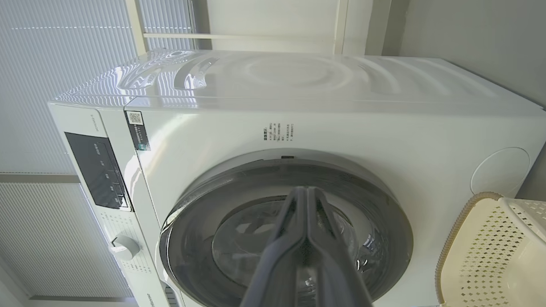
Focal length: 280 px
Operator: Of the dial at (123, 247) and the machine at (303, 133), which has the smaller depth?
1: the machine
2: the dial
Robot: 1: the machine
Operator: How far from the camera would you say pixel (362, 109) is?
1: 43 inches
2: 22 inches
3: 16 inches
4: 31 inches
Robot: 3: 16 inches
Operator: Say whether pixel (89, 97) sits closer to the lens than pixel (117, 281) does.
1: No
2: Yes
Robot: 2: Yes
